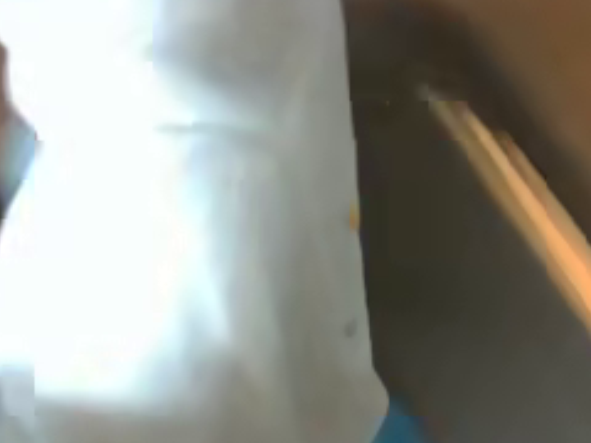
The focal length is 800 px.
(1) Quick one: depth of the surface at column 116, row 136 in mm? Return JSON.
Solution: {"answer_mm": 129}
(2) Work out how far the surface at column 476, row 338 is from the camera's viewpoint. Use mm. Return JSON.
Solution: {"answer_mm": 308}
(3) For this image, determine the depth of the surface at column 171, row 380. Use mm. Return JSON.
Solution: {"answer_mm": 119}
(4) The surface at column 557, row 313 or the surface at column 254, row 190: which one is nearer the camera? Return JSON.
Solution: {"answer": "surface at column 254, row 190"}
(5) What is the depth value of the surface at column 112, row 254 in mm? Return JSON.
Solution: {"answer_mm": 126}
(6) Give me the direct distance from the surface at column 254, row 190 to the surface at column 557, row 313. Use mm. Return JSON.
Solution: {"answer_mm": 214}
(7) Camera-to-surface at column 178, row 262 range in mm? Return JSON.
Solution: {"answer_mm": 123}
